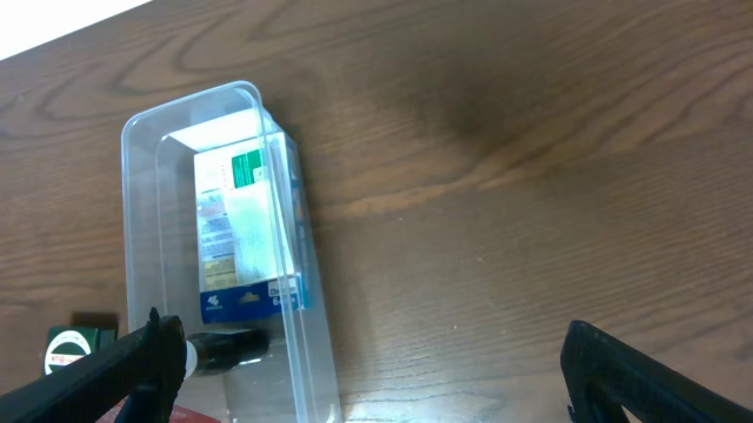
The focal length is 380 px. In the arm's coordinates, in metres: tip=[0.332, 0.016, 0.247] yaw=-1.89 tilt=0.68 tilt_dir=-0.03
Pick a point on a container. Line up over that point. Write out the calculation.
Container: pixel (280, 389)
Spot straight below the gripper: (438, 310)
Error right in the picture ≈ -0.147 m
Error up in the picture ≈ -0.074 m
Picture right, in the arm's axes = (cos(yaw), sin(yaw)) = (cos(-1.89), sin(-1.89)) = (-0.314, -0.949)
Picture up, in the arm's axes = (-sin(yaw), cos(yaw)) = (0.949, -0.314)
Move = error right × picture right + error up × picture up = -0.147 × (-0.314, -0.949) + (-0.074) × (0.949, -0.314) = (-0.024, 0.163) m
Goal = tip + move = (0.332, 0.016) + (-0.024, 0.163) = (0.308, 0.179) m
Distance to move = √((-0.024)² + 0.163²) = 0.165 m
Lined up before the move (within 0.02 m)? 0.165 ≥ 0.02, so no
